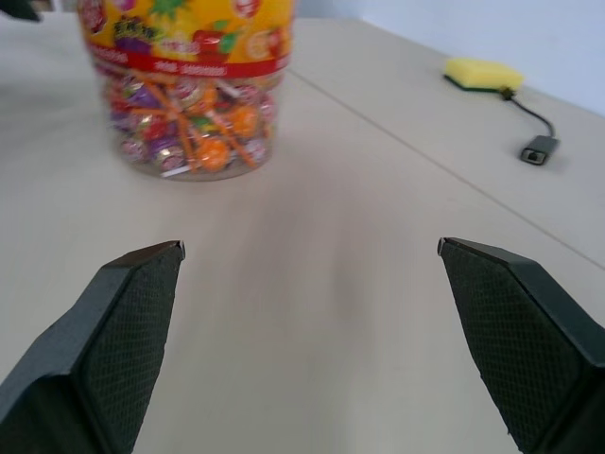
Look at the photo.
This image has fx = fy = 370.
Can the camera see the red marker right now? no
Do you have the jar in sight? yes
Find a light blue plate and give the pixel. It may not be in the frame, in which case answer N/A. N/A
